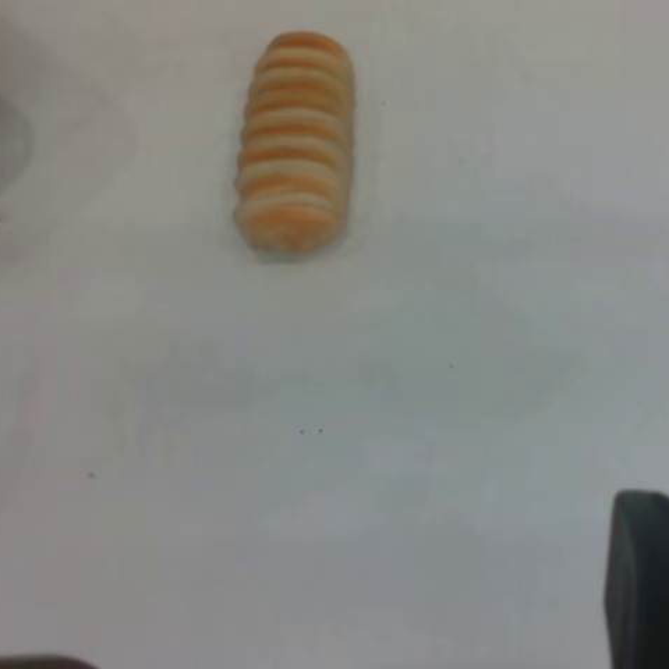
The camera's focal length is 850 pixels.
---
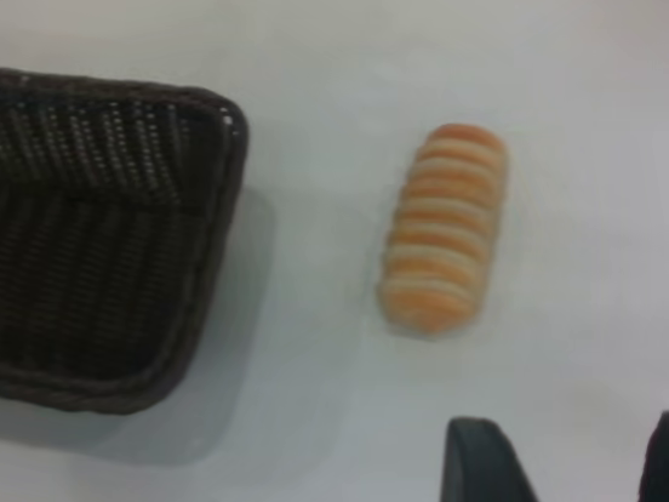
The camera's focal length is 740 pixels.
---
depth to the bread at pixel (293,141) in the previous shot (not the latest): 47.6 cm
